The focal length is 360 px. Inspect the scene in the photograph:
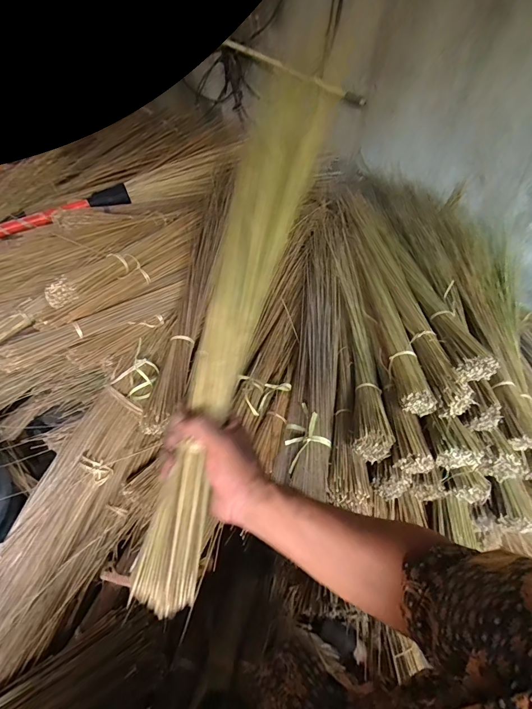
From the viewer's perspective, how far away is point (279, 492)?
35.6 centimetres

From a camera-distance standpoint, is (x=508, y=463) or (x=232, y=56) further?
(x=232, y=56)

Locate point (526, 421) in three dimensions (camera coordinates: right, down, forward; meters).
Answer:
(0.484, 0.125, 0.663)

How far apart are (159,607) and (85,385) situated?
0.547 m

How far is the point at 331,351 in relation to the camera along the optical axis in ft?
2.457

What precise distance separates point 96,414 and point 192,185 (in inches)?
27.84

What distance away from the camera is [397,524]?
357 millimetres

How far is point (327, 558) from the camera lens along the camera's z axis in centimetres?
34.3

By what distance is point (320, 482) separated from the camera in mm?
561

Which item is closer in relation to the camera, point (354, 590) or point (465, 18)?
point (354, 590)

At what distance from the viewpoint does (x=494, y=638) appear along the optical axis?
19.7cm

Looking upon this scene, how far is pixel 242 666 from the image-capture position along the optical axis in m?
0.536

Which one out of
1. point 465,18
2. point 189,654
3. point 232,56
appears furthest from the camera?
point 232,56

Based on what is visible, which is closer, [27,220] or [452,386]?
[452,386]

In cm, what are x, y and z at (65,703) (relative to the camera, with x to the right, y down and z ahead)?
(-26.5, 46.3, 47.3)

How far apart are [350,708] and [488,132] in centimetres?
120.4

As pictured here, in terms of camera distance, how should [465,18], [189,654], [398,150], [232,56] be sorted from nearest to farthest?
[189,654]
[465,18]
[398,150]
[232,56]

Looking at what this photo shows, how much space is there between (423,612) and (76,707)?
1.622ft

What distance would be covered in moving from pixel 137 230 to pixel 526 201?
104.2cm

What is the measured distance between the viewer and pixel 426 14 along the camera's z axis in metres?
0.964

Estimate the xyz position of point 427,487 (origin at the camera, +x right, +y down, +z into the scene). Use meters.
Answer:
(0.296, 0.243, 0.651)

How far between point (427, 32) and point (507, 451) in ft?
3.688

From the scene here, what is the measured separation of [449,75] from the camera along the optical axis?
994mm
